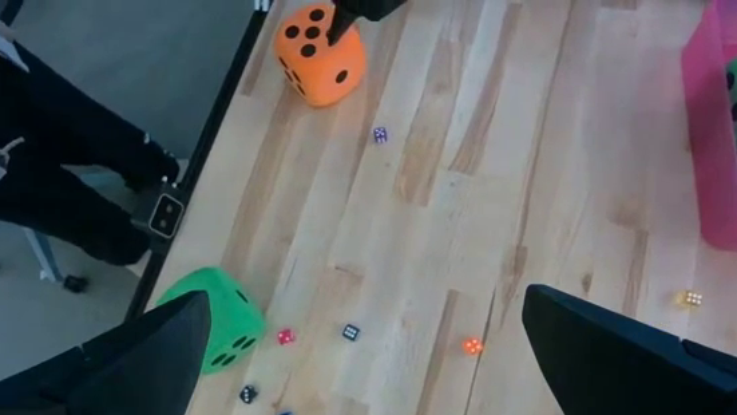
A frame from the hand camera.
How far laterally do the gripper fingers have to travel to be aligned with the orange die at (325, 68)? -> left 22 millimetres
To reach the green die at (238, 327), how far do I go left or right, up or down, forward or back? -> left 104 millimetres, down 172 millimetres, forward 267 millimetres
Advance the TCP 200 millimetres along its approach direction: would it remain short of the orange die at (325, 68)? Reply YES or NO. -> YES
